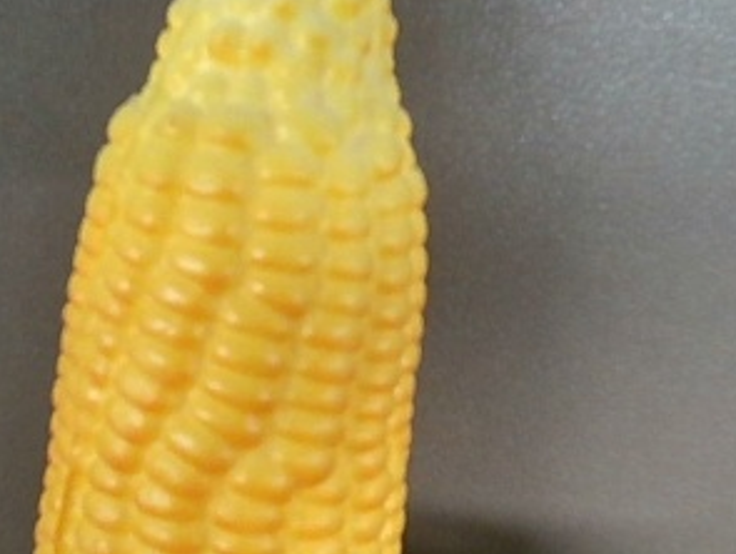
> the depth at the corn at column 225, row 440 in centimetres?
10.1
